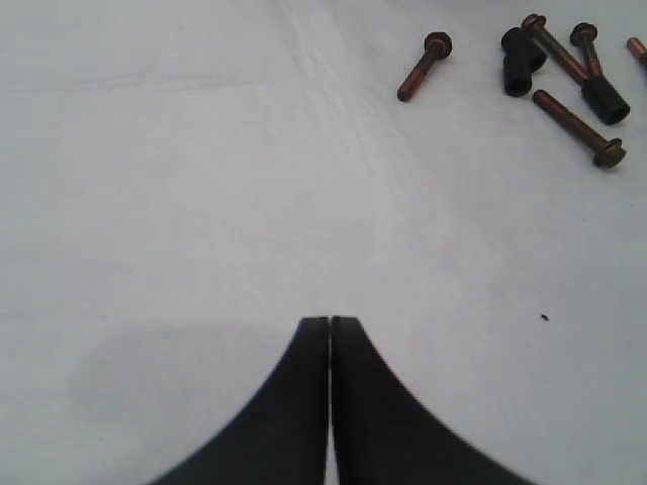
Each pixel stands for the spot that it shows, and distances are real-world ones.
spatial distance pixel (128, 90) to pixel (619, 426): 26.4 cm
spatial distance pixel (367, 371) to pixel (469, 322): 12.8 cm
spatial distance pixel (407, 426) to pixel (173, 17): 27.8 cm
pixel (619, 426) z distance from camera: 18.8 cm
